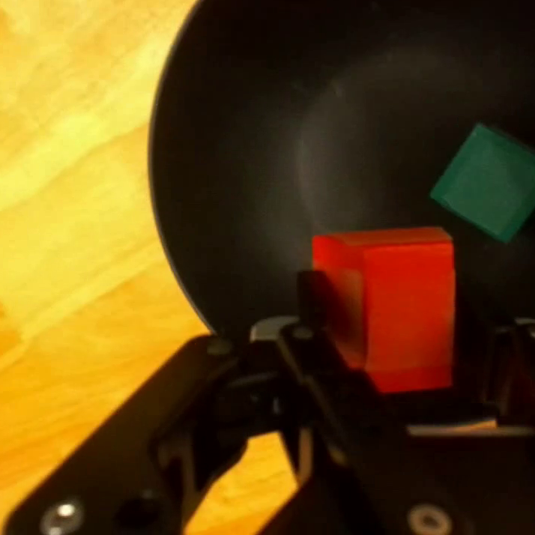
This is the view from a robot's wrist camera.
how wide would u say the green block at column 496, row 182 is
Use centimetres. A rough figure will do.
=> 3 cm
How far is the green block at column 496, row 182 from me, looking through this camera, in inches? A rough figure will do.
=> 8 in
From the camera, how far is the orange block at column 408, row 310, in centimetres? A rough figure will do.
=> 14 cm
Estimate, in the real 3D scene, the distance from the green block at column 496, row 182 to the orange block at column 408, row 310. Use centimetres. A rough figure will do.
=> 8 cm
